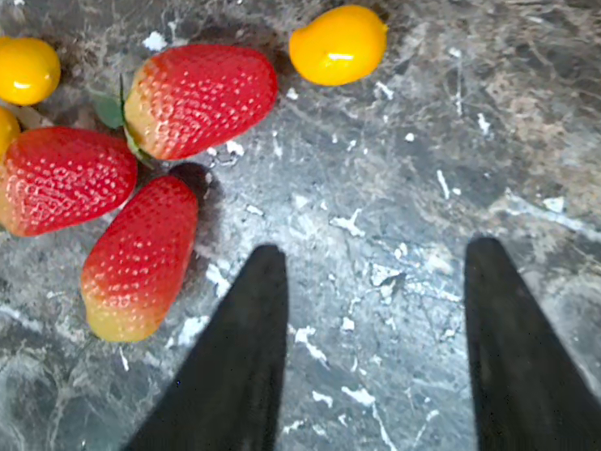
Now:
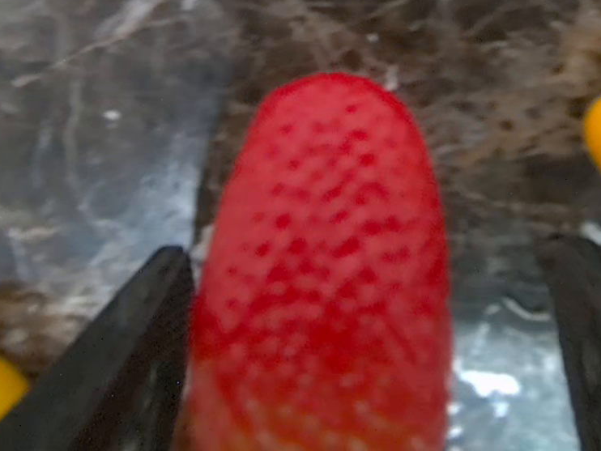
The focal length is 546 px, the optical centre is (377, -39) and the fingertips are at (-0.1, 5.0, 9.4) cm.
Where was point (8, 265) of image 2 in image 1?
[74, 19]
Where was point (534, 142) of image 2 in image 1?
[281, 45]
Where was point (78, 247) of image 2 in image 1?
[103, 21]
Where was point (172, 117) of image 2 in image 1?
out of view
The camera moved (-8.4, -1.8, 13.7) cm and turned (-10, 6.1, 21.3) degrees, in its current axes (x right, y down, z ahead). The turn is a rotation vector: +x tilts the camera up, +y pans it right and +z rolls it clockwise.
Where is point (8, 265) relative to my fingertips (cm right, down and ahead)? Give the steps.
In image 1: (74, 19)
Lens distortion: small
Corrected for the turn = (74, 19) rotated by (10, -6.1, -21.3) degrees = (29, 48)
Shift in y = 48 - 265 = -217 px
Pixels from centre = 48 - (-39) = 87 px
Depth = (focal length * move down - pixels from centre * move ahead) / shift = (546 * (-1.8) - 87 * 13.7) / (-217) = (-982.8 - 1191.9) / (-217) = -2174.7 / (-217) = 10.0 cm
Right of the camera ≈ -6.8 cm
Down from the camera ≈ 5.2 cm
Offset = (right, down, depth) - fingertips = (-6.8, 5.2, 10.0) - (-0.1, 5.0, 9.4) = (-6.7, 0.2, 0.6) cm
If I closed now, would that point be between the fingertips? no
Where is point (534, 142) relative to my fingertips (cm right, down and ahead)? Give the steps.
In image 1: (281, 45)
Lens distortion: small
Corrected for the turn = (281, 45) rotated by (10, -6.1, -21.3) degrees = (243, -8)
Shift in x = 243 - 534 = -291 px
Pixels from centre = 243 - 377 = -134 px
Depth = (focal length * move right - pixels from centre * move ahead) / shift = (546 * (-8.4) - (-134) * 13.7) / (-291) = (-4586.4 - (-1835.8)) / (-291) = -2750.6 / (-291) = 9.5 cm
Right of the camera ≈ 2.7 cm
Down from the camera ≈ 2.9 cm
Offset = (right, down, depth) - fingertips = (2.7, 2.9, 9.5) - (-0.1, 5.0, 9.4) = (2.8, -2.1, 0.1) cm
If I closed now, would that point be between the fingertips? no
